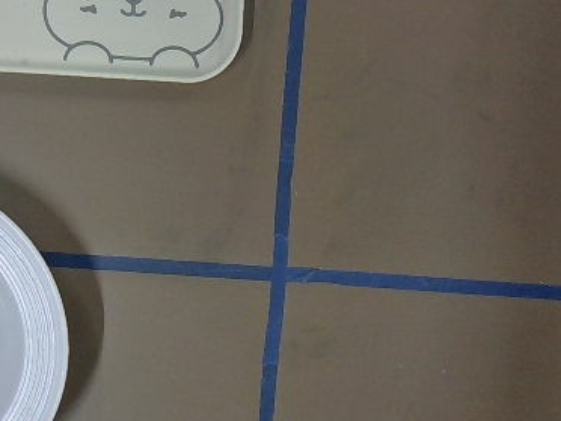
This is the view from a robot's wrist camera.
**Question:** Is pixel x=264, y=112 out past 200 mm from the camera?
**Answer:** Yes

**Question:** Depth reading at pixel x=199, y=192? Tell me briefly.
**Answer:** 464 mm.

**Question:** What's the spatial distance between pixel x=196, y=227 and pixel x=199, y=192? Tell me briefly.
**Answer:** Roughly 24 mm in a straight line.

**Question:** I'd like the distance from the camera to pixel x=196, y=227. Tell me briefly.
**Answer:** Around 467 mm.

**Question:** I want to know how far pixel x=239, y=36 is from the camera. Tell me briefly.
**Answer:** I'd estimate 452 mm.

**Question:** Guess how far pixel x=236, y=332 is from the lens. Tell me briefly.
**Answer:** Roughly 476 mm from the viewpoint.

